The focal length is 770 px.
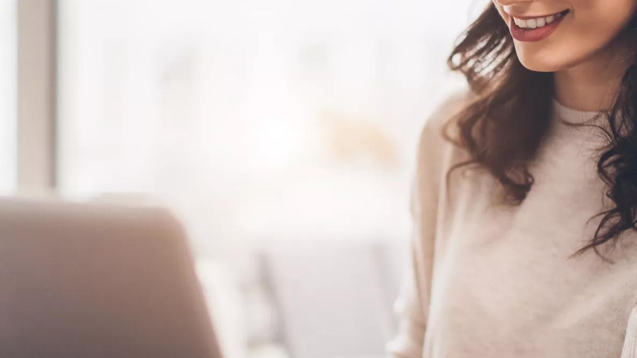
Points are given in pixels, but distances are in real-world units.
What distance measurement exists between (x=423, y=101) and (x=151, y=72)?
1.12m

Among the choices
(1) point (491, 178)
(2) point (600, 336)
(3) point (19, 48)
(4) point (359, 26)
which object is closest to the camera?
(2) point (600, 336)

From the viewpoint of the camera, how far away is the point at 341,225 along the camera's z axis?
335 centimetres

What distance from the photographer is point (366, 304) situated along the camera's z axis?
7.55 ft

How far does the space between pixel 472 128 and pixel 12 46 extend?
5.56 feet

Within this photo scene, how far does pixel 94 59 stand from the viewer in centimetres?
284

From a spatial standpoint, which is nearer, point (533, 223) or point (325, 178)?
point (533, 223)

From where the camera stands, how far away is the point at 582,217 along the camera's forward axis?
36.7 inches

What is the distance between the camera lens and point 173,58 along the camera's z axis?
3201mm

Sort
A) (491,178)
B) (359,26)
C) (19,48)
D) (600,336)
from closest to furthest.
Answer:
(600,336)
(491,178)
(19,48)
(359,26)

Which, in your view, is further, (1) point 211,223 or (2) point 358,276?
(1) point 211,223

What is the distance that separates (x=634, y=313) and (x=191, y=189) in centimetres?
265

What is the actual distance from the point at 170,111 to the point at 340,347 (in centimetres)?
142

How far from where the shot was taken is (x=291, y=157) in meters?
3.22

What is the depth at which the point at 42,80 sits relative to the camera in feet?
7.61

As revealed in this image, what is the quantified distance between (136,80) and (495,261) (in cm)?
244

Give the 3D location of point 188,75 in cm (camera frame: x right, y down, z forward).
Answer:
(-54, -43, 321)

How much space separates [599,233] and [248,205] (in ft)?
8.18

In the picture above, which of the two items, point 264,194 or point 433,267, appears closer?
point 433,267

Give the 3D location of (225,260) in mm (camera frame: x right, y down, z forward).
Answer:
(-382, 338, 3229)

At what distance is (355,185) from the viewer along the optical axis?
323cm

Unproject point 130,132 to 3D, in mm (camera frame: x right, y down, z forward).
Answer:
(-758, -188, 3143)

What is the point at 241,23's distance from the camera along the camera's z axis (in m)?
3.16
